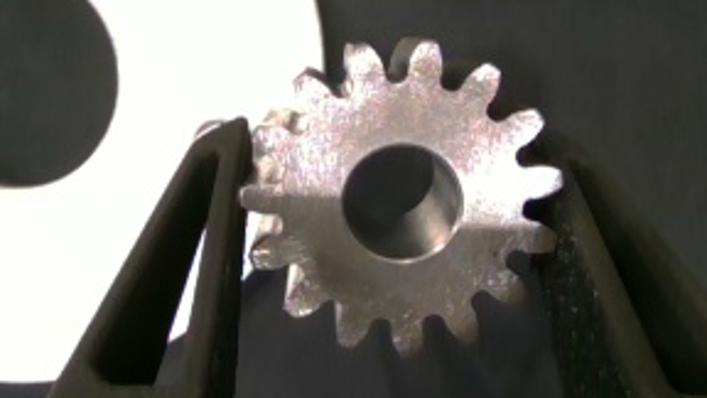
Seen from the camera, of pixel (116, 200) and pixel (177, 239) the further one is pixel (116, 200).
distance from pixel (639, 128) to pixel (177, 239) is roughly 5 inches
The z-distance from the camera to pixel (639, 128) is 7 inches.
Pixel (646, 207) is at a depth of 7 inches.
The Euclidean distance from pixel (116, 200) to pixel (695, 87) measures 5 inches.
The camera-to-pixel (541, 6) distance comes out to 7 inches.
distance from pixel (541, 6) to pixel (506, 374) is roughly 3 inches
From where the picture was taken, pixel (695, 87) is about 7 inches away.
